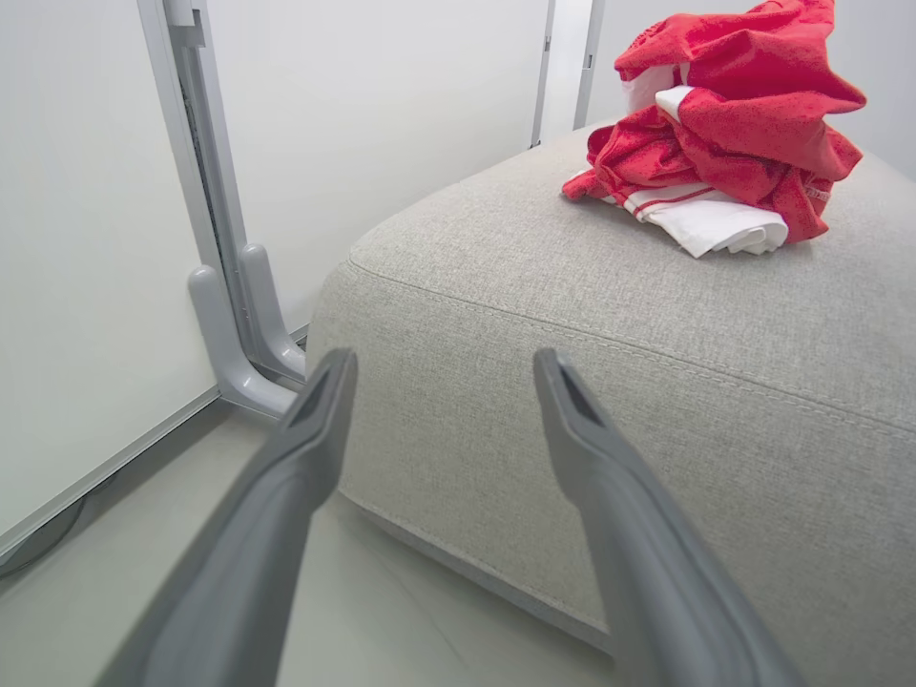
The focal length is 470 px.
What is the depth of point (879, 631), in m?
0.222
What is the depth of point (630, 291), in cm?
28.4
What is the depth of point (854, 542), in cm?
21.7
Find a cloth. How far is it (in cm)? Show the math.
Pixel: (733, 84)
Edges: (616, 66), (853, 166)
Size in the image = √((853 - 616)² + (166 - 66)²) = 257 px
Actual size ≈ 16.9 cm
Depth = focal length × actual size / size in the image = 470 × 16.9 / 257 = 30.9 cm
